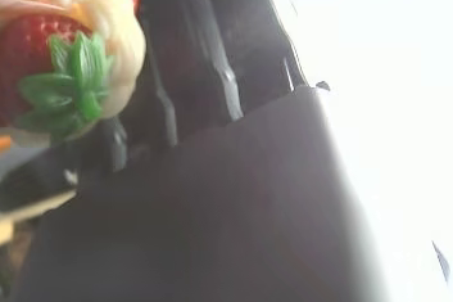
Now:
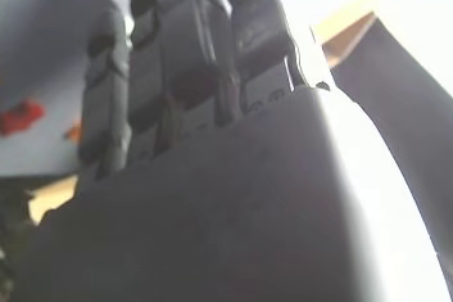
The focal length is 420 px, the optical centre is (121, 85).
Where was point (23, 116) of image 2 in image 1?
out of view
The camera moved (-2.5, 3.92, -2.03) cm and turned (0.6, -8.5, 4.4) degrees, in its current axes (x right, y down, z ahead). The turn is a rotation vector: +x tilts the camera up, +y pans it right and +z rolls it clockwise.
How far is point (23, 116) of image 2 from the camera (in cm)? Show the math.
In image 1: out of view, so can't triangulate
Depth by eye ≈ 51.1 cm
